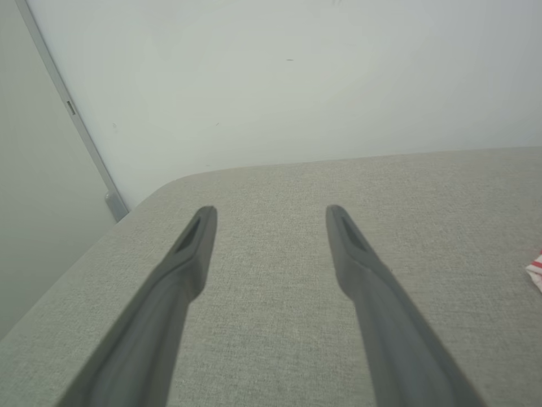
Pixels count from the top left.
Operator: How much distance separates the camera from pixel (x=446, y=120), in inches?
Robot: 23
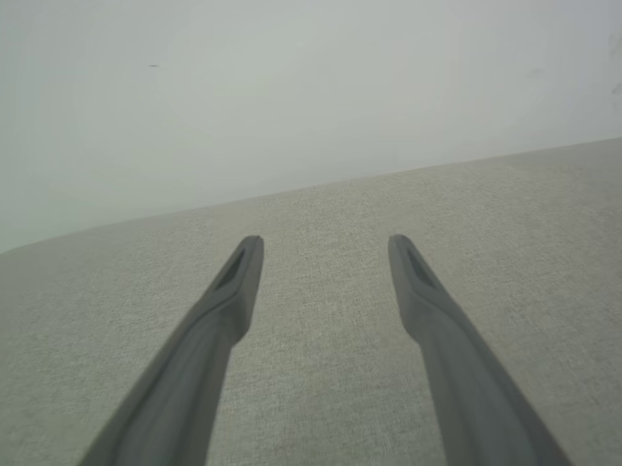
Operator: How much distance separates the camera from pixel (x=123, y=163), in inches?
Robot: 22
